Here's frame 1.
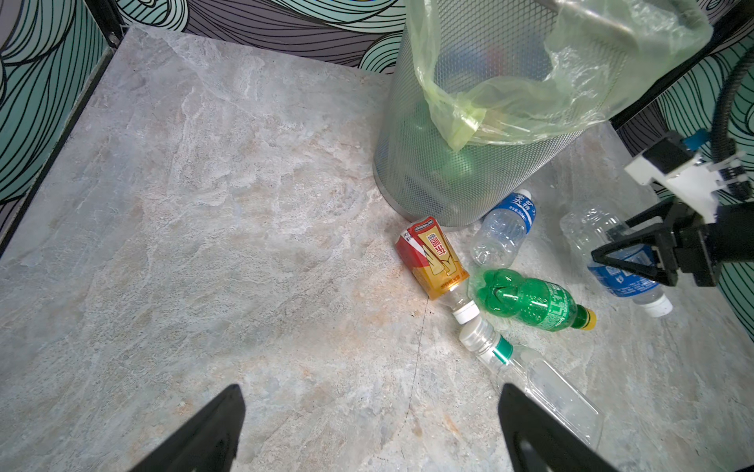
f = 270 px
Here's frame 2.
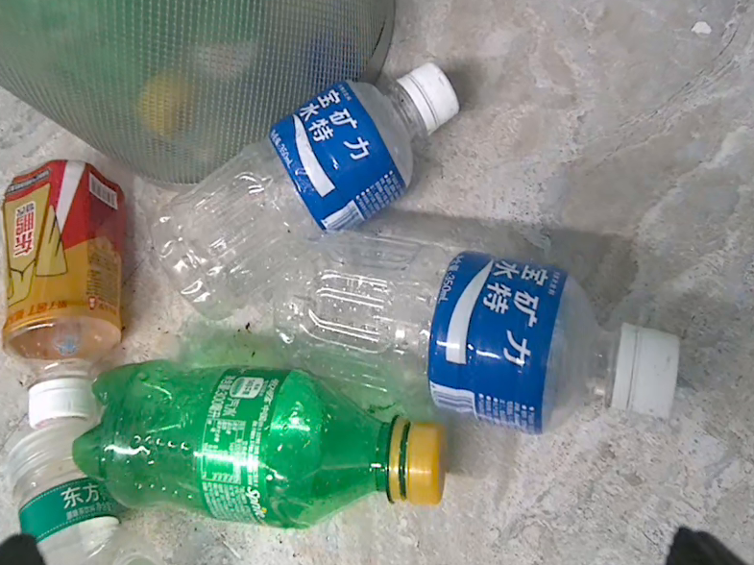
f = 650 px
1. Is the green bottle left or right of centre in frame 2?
left
